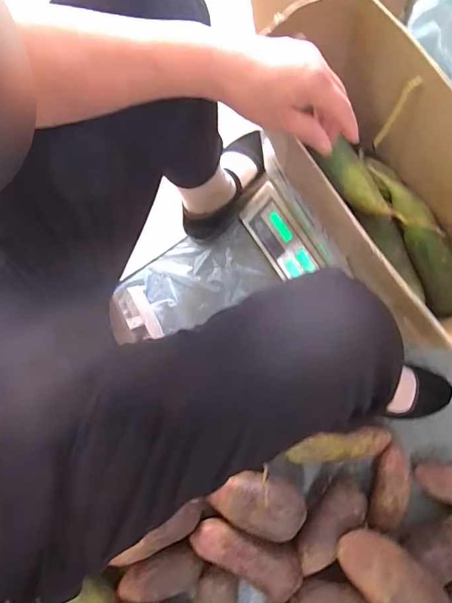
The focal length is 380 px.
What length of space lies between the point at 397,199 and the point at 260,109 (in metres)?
0.28

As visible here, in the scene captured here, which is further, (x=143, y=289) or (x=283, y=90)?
(x=143, y=289)

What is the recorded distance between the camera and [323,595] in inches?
22.49

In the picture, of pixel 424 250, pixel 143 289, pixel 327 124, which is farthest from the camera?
pixel 143 289

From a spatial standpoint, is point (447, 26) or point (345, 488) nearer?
point (345, 488)

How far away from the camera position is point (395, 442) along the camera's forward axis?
0.61m

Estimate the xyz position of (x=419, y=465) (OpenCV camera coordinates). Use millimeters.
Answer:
(320, 266, 614)

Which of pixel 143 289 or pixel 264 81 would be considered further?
pixel 143 289

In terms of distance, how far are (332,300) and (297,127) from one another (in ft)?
0.49

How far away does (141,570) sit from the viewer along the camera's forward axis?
0.63m

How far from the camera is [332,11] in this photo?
0.38 m

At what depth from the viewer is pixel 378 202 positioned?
1.512ft

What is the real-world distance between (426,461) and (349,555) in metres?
0.19

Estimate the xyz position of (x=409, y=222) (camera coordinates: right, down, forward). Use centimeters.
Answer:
(22.6, -9.8, 43.7)

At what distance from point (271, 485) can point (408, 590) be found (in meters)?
0.22

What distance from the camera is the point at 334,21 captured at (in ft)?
1.28

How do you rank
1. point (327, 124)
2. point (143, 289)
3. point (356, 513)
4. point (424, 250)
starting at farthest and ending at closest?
1. point (143, 289)
2. point (356, 513)
3. point (424, 250)
4. point (327, 124)

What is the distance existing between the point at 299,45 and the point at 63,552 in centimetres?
43.9

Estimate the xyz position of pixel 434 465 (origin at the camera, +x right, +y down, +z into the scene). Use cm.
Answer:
(34.3, 26.5, 60.6)

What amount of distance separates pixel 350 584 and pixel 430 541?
0.444 ft

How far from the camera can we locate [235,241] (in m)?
0.73

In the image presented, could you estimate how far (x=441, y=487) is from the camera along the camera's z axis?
0.58m

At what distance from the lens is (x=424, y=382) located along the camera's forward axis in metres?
0.63
